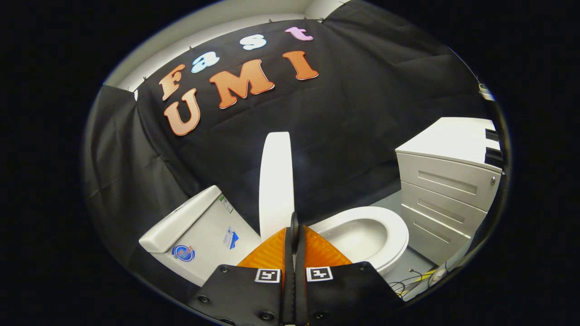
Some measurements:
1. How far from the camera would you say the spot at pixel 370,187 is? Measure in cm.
108.0 centimetres
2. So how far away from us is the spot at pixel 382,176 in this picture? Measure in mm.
1063 millimetres
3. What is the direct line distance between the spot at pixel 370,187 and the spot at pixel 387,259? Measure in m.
0.869 metres
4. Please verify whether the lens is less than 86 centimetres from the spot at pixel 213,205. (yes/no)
yes
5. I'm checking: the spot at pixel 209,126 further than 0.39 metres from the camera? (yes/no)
yes
